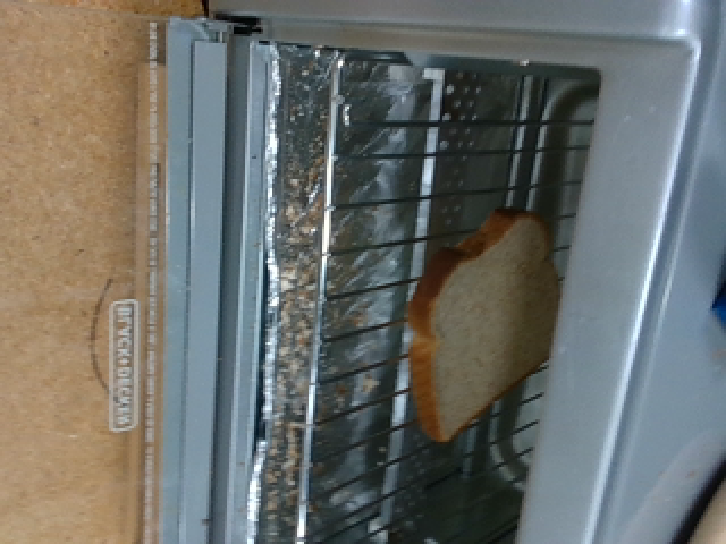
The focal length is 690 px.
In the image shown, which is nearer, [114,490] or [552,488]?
[552,488]

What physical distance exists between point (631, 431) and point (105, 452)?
0.276m

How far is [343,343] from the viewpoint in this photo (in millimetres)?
376

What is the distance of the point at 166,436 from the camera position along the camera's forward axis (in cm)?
31.8

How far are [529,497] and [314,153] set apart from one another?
0.176 metres

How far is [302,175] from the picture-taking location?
0.321 m

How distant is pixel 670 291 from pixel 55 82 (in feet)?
0.852

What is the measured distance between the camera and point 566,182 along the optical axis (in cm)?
44.0

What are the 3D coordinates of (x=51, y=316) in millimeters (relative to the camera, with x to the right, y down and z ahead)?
(-153, 22, 331)

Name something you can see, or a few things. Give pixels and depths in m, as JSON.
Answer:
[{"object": "open oven", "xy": [636, 273], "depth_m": 0.199}, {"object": "lowered door", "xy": [205, 273], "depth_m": 0.300}]

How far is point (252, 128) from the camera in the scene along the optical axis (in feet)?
0.920

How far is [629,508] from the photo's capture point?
23.5cm

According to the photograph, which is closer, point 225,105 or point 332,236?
point 225,105

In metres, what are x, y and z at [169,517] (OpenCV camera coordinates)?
(-0.097, 0.118, 0.330)

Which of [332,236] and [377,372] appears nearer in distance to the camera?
[332,236]

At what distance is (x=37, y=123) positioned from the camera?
302 millimetres

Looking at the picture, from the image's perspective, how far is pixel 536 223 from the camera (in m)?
0.328

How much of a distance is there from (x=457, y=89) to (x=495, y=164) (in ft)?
0.219
